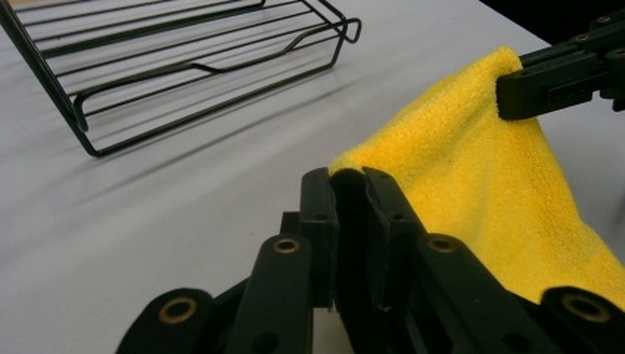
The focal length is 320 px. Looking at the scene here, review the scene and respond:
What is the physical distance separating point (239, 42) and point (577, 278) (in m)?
0.294

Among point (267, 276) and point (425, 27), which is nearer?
point (267, 276)

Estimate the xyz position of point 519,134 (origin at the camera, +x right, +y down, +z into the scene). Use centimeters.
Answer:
(10.7, -2.2, 16.5)

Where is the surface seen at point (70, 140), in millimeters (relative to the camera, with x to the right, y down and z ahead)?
(-147, -22, 191)

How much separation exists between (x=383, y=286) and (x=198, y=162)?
15.8 centimetres

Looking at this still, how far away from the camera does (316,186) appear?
0.096 metres

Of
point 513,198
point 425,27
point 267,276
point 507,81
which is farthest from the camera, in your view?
point 425,27

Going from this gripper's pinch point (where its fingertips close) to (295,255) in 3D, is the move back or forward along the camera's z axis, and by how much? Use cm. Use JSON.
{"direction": "back", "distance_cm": 4.8}

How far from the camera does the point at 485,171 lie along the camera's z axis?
16.6 cm

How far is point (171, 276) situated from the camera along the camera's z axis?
15.9cm

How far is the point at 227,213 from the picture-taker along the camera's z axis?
0.185m

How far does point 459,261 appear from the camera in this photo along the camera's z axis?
2.45 inches

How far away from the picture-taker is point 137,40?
0.256 m

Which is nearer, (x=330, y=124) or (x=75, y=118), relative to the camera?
(x=75, y=118)

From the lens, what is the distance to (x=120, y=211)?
6.81 inches

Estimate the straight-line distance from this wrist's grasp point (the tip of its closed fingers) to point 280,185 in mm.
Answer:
94

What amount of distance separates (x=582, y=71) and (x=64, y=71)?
308mm

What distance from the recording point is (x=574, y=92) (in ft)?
0.489

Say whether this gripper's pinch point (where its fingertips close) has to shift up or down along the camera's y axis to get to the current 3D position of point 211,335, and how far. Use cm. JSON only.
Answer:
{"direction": "down", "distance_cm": 2.1}

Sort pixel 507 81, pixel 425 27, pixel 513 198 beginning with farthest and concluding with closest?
1. pixel 425 27
2. pixel 513 198
3. pixel 507 81

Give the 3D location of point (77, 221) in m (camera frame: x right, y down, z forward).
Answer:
(-0.123, 0.023, 0.165)

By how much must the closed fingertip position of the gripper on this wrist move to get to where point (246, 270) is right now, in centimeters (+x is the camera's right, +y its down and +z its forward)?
(-4.4, 4.2, 5.4)

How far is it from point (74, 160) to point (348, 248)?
7.03 inches

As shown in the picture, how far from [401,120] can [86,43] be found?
0.822 ft

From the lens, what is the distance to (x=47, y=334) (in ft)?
0.447

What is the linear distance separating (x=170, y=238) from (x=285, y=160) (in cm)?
8.5
